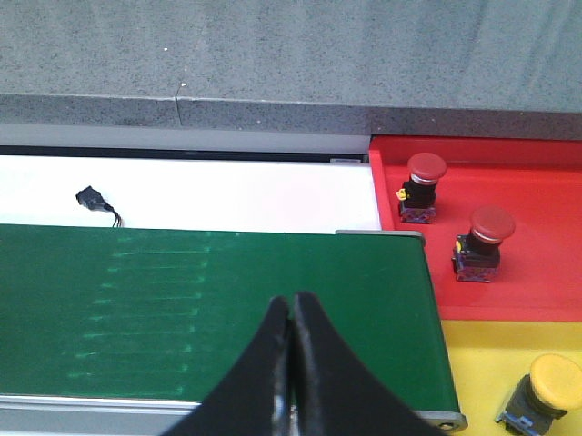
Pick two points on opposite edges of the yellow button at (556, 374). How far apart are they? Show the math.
Physical span ≈ 3.6 cm
Opposite edges: (556, 354), (556, 408)
Span in the image = 408 - 354 = 54 px
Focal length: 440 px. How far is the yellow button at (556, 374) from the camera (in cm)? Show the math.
Depth = focal length * physical span / span in the image = 440 * 3.6 / 54 = 29.3 cm
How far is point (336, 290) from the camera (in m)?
0.36
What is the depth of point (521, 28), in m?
0.62
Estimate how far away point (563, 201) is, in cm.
51.9
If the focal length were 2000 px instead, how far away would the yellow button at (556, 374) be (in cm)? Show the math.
Depth = focal length * physical span / span in the image = 2000 * 3.6 / 54 = 133.3 cm
